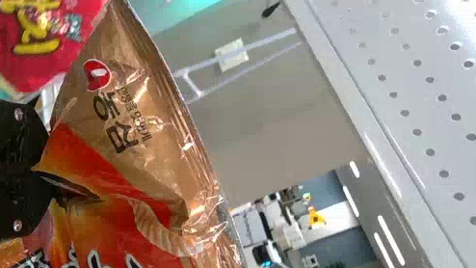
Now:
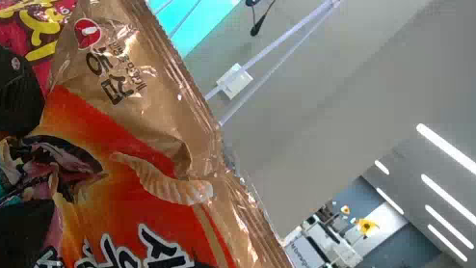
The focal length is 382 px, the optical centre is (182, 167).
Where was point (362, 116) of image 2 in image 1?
[335, 126]
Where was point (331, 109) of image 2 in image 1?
[308, 112]
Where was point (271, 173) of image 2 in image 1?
[236, 151]
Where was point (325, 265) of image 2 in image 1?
[266, 241]
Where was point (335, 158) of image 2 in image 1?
[300, 155]
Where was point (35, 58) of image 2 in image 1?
[21, 51]
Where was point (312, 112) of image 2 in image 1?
[289, 109]
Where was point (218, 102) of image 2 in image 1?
[210, 72]
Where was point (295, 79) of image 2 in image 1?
[286, 73]
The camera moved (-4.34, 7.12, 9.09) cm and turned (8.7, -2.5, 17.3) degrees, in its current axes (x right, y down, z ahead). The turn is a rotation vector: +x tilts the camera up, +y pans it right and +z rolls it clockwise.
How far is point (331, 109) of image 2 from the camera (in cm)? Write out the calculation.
In image 1: (308, 112)
Lens distortion: small
Without the rotation = (308, 112) rotated by (-8.7, 2.5, -17.3) degrees = (311, 132)
Disparity in y = 132 - 109 = 23 px
Pixels from centre = 132 - 167 = -35 px
Depth = (focal length × move down - pixels from centre × move ahead) / disparity = (382 × 7.12 - (-35) × 9.09) / 23 = (2719.84 - (-318.15)) / 23 = 3037.99 / 23 = 132.1 cm
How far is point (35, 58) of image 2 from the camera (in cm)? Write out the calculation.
In image 1: (21, 51)
Lens distortion: small
Without the rotation = (21, 51) rotated by (-8.7, 2.5, -17.3) degrees = (26, 160)
Disparity in y = 160 - 58 = 102 px
Pixels from centre = 160 - 167 = -7 px
Depth = (focal length × move down - pixels from centre × move ahead) / disparity = (382 × 7.12 - (-7) × 9.09) / 102 = (2719.84 - (-63.63)) / 102 = 2783.47 / 102 = 27.3 cm
